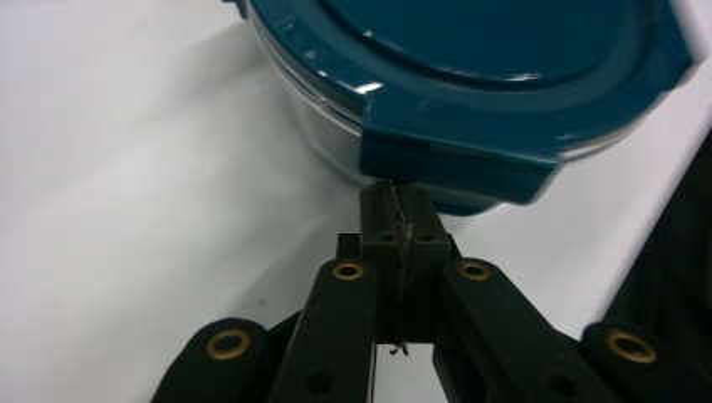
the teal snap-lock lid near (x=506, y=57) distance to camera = 10.2 cm
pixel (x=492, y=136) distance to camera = 9.6 cm
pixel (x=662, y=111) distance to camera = 20.0 cm
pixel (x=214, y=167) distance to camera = 15.6 cm
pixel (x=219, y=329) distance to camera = 6.0 cm
